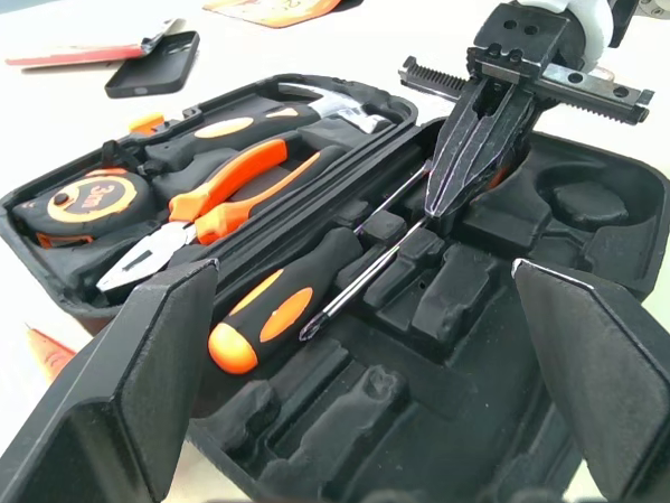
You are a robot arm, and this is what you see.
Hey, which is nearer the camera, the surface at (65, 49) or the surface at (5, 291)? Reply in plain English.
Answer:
The surface at (5, 291) is closer to the camera.
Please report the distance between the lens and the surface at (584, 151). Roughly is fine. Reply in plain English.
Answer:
Looks like 10 inches.
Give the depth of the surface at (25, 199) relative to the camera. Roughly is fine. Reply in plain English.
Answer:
The camera is 10 inches from the surface at (25, 199).
